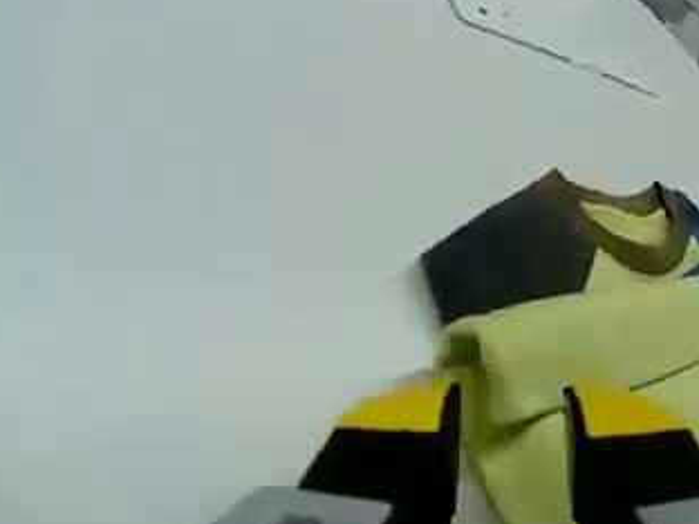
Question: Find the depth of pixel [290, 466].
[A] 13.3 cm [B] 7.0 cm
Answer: A

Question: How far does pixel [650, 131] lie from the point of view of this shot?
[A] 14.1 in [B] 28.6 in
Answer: A

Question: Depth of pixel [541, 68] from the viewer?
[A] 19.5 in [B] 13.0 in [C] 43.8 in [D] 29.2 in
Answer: B

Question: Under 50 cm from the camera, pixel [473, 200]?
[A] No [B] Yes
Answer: B

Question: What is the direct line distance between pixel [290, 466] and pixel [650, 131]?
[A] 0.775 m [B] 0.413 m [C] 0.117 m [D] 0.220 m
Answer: B

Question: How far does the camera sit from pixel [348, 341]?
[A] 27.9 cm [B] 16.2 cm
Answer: B

